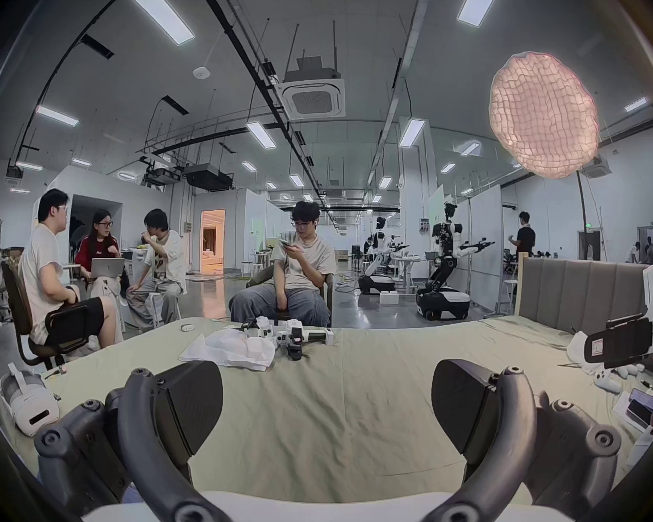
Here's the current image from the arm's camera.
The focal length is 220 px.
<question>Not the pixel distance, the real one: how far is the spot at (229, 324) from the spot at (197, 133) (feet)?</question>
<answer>23.8</answer>
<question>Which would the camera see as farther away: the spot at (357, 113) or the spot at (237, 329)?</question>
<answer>spot at (357, 113)</answer>
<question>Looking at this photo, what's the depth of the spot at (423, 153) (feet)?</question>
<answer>18.6</answer>
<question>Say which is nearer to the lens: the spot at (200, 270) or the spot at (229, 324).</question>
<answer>spot at (229, 324)</answer>
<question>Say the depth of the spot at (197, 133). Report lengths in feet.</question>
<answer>17.7</answer>
